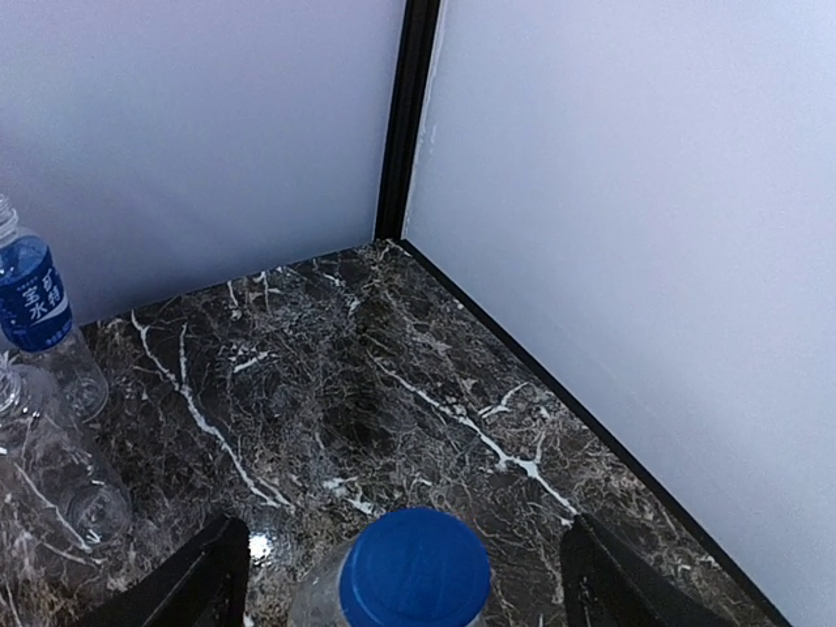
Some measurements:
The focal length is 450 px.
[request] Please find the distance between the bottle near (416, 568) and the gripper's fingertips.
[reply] 1.5 centimetres.
